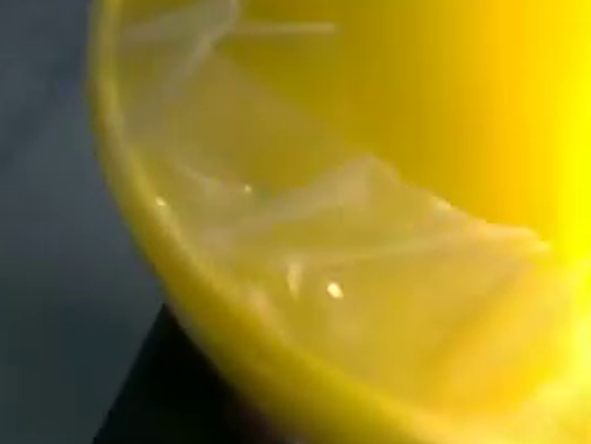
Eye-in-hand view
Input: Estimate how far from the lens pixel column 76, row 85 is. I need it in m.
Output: 0.319 metres.
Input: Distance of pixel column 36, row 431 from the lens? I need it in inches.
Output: 10.0 inches.
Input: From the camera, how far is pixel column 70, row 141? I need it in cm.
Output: 30.6 centimetres.
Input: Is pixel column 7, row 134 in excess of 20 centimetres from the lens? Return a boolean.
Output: True
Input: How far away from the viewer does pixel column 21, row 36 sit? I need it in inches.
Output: 11.1 inches.
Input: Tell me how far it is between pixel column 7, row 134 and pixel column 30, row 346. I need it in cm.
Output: 8.6 centimetres.
